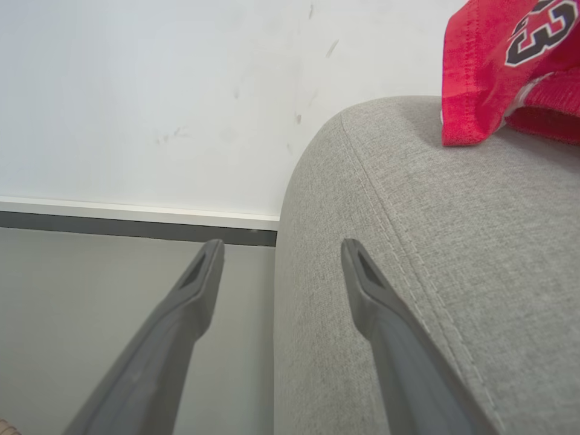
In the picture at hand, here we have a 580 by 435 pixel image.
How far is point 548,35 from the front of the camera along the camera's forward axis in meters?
0.128

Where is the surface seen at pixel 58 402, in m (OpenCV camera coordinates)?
(-0.278, 0.220, 0.326)

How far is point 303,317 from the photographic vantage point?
16.5 cm

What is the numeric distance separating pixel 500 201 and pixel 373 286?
0.272 feet

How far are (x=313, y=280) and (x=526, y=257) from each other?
0.101 metres

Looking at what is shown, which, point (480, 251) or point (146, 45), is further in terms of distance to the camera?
point (146, 45)

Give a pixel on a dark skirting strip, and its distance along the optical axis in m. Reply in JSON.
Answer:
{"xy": [56, 220], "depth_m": 0.527}

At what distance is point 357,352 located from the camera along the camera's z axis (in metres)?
0.114

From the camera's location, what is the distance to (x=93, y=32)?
1.222 ft

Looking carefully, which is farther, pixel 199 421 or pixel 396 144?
pixel 199 421

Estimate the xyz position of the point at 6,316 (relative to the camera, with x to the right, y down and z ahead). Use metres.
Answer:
(-0.405, 0.140, 0.398)

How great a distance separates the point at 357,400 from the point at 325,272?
69 millimetres

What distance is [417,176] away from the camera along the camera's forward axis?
0.155 m

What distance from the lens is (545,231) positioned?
10.8 cm

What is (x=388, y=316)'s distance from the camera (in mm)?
75

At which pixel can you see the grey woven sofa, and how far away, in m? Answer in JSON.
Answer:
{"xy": [509, 272], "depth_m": 0.099}

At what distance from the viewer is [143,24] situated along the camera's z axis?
1.211ft

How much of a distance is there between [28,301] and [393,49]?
0.625m

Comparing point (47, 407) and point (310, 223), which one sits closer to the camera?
point (310, 223)

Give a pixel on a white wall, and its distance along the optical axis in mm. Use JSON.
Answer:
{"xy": [86, 90], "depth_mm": 411}
